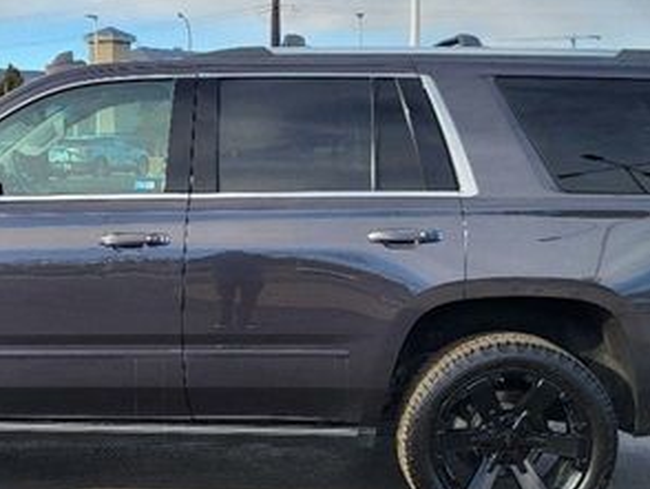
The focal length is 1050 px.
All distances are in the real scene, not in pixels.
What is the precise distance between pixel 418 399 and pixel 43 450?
210 cm

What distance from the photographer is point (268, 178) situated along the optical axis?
430cm

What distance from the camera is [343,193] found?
4.29 m

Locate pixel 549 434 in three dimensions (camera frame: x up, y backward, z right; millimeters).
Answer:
(-773, -4396, 898)

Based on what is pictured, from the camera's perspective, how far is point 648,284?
440cm

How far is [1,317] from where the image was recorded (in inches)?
161

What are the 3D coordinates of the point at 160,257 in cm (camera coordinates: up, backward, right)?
(-5, -412, -65)

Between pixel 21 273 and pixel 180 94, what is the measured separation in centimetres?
100

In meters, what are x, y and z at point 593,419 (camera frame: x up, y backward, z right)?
(-0.70, -4.35, 1.06)

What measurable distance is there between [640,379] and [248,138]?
1.86m

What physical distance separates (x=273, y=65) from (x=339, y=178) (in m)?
0.56

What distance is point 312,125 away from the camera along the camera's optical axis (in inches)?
172

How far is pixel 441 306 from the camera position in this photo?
14.2 ft

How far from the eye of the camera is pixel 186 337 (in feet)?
13.7

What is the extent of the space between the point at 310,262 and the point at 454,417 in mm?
884

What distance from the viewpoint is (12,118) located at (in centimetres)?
425

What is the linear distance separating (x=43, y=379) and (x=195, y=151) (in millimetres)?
1123

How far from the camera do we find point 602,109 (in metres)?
4.56
